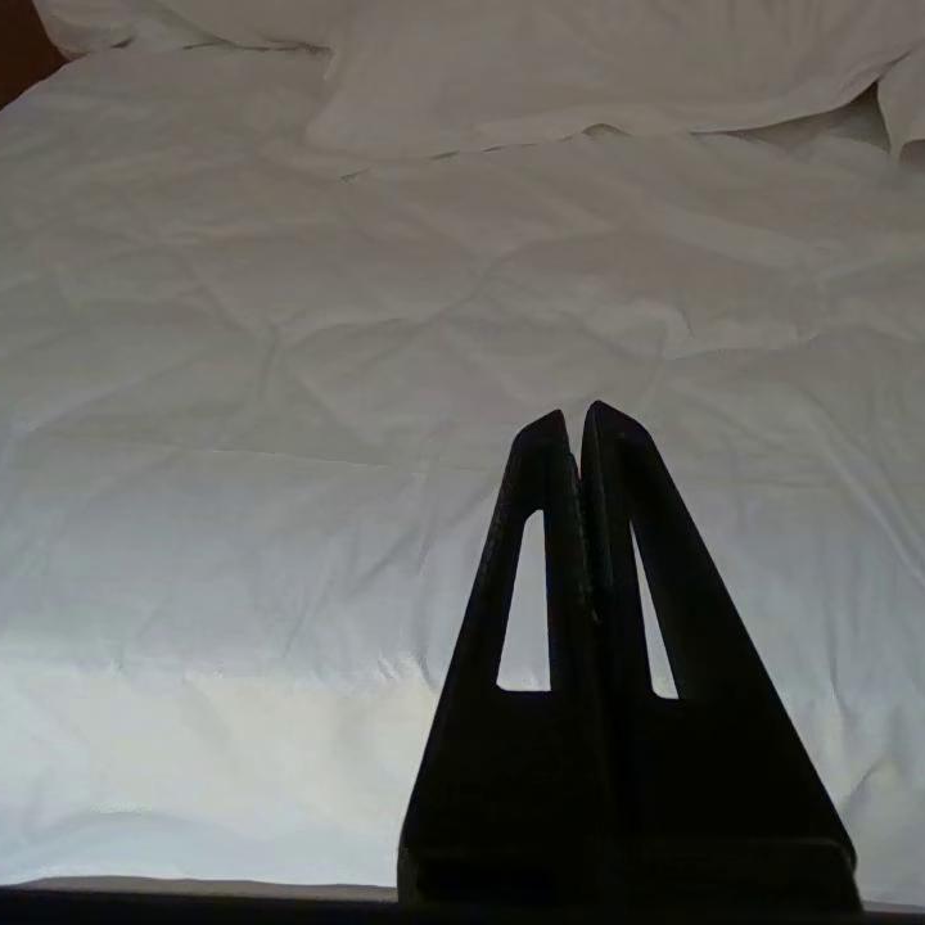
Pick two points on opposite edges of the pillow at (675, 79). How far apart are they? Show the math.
Physical span ≈ 59.4 cm
Edge pixels: (326, 79), (875, 79)
Span in pixels = 875 - 326 = 549 px
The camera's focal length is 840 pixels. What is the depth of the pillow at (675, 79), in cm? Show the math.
Depth = focal length × physical span / span in pixels = 840 × 59.4 / 549 = 90.9 cm
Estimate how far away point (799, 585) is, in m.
0.49
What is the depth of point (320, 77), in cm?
107.5
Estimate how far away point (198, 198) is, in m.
0.85
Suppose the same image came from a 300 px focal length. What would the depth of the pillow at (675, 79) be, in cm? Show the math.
Depth = focal length × physical span / span in pixels = 300 × 59.4 / 549 = 32.5 cm
